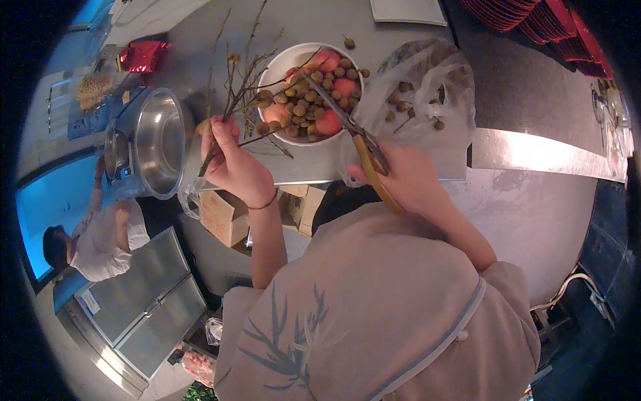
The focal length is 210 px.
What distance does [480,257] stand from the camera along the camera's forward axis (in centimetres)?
23.5

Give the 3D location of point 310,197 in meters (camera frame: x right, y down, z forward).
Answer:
(-0.106, -0.017, 1.171)

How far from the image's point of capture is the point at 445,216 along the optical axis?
0.24 meters

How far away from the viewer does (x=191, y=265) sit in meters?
1.90

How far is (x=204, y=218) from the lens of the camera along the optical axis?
1.17 m

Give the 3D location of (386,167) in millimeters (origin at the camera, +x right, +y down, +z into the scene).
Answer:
(70, -40, 241)

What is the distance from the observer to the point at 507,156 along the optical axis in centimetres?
40.8

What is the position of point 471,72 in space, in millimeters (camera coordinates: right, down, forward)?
(355, -317, 341)

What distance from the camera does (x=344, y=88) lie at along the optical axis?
384mm

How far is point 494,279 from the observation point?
204 mm

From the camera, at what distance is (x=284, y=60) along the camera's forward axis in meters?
0.38

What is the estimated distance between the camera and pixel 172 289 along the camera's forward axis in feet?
4.89
